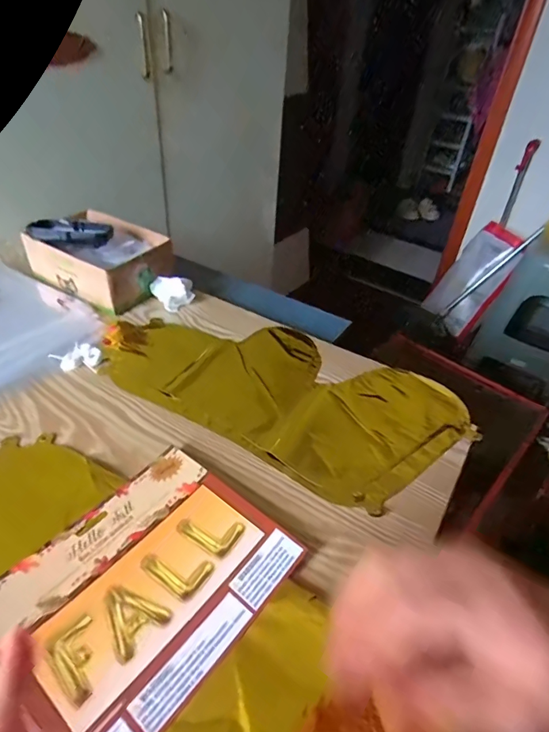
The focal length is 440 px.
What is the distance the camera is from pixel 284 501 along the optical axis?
0.39 m

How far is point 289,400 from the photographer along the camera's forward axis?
493 millimetres

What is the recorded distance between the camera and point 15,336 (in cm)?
56.2

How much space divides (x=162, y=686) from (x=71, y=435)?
24.8cm

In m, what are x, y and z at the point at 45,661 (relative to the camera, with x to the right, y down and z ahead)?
(-0.149, 0.192, 0.284)

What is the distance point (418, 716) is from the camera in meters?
0.17

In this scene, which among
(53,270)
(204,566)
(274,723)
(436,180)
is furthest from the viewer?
(436,180)

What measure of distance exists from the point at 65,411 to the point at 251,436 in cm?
20.0

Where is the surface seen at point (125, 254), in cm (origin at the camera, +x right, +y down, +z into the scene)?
(-21.7, -16.3, 64.0)

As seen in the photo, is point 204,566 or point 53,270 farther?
point 53,270

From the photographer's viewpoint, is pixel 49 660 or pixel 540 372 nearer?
pixel 49 660

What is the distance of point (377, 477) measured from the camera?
415mm

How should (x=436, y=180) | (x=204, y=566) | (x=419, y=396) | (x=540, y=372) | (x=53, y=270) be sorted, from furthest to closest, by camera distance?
(x=436, y=180), (x=540, y=372), (x=53, y=270), (x=419, y=396), (x=204, y=566)

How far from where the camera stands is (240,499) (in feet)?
1.25

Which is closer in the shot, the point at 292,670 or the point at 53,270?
the point at 292,670

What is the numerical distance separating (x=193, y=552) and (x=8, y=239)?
72.5 centimetres

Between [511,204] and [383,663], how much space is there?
262.0cm

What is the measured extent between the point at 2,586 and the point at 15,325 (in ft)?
1.19

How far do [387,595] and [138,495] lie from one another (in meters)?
0.26

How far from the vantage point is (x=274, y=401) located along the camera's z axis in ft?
1.62

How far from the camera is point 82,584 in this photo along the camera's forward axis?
32.4 centimetres

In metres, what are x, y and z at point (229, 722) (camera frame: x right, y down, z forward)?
(-0.027, 0.216, 0.265)

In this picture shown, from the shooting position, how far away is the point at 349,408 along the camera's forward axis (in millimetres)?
483
